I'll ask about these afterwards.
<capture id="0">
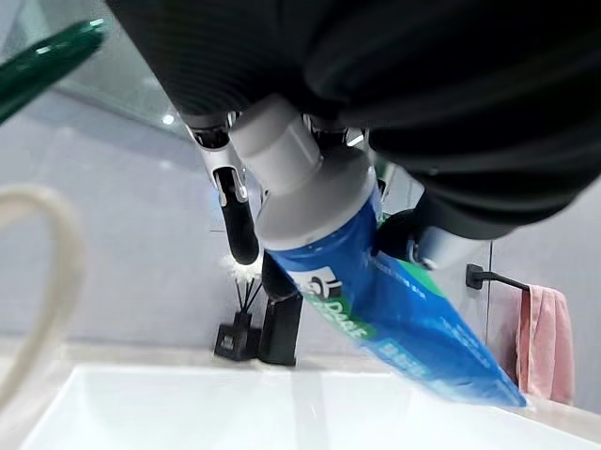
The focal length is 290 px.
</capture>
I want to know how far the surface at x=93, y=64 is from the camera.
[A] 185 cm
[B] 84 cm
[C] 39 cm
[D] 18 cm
C
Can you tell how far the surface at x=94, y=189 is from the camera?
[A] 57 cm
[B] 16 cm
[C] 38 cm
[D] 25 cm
C
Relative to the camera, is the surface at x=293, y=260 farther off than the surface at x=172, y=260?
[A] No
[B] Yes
A
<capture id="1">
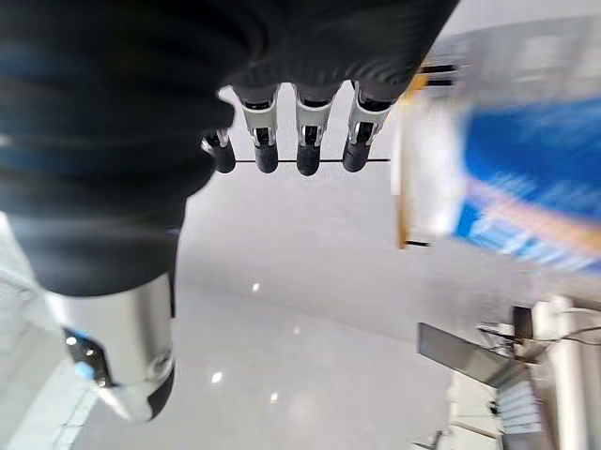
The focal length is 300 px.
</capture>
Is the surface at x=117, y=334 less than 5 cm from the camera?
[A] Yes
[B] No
B
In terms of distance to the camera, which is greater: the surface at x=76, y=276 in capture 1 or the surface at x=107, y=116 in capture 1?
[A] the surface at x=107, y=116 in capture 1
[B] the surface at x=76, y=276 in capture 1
B
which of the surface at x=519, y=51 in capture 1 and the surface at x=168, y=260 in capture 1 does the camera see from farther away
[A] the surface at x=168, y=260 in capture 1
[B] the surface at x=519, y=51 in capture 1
B
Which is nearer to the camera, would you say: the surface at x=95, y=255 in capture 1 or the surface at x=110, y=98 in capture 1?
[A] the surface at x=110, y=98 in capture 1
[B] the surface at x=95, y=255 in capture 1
A
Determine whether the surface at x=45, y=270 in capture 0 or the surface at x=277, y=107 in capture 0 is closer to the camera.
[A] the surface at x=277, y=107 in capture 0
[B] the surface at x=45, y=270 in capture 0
A
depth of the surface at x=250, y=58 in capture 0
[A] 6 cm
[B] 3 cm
A
